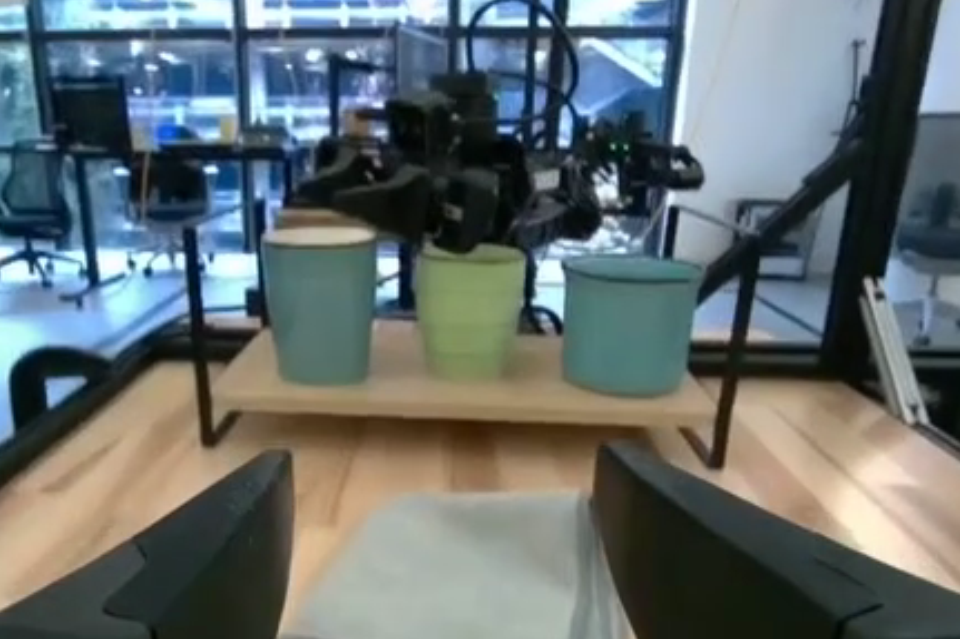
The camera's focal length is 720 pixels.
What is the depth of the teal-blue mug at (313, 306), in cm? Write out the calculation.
Real size ≈ 8.5 cm
Edges: (268, 306), (373, 306)
Size in the image = 373 − 268 = 105 px
Distance = focal length × real size ÷ size in the image = 720 × 8.5 ÷ 105 = 58.3 cm
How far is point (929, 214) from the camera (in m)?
3.444
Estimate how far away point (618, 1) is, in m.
4.272
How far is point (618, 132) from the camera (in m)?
2.056
